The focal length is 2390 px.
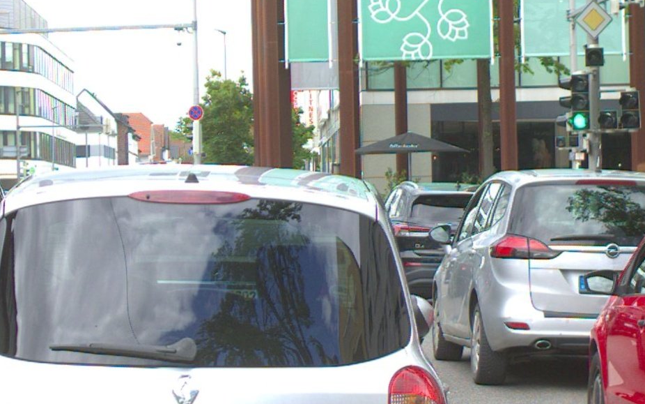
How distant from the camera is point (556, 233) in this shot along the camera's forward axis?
17.5 m

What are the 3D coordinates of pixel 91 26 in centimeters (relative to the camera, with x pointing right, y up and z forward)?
(-631, 474, 6506)

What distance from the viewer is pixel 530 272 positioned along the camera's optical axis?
57.8ft

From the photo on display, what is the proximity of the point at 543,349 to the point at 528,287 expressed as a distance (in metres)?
0.47

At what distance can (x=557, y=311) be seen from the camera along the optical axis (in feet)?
57.3

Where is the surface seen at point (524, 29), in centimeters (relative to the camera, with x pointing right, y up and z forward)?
(547, 464, 6495)

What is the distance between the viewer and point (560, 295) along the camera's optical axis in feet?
57.5

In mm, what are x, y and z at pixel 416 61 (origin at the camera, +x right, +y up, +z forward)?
(2813, 4192, 72058)

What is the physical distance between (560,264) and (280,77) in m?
53.4

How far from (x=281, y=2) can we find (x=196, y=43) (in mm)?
6079

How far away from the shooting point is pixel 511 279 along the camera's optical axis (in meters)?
17.8

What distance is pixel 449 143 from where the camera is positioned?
75.4m

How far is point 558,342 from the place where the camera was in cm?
1746

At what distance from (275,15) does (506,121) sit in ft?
35.8

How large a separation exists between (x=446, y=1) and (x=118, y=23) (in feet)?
29.5

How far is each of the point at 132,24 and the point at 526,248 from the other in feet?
158

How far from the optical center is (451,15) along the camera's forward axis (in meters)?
65.0

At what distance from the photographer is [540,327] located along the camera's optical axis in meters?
17.5
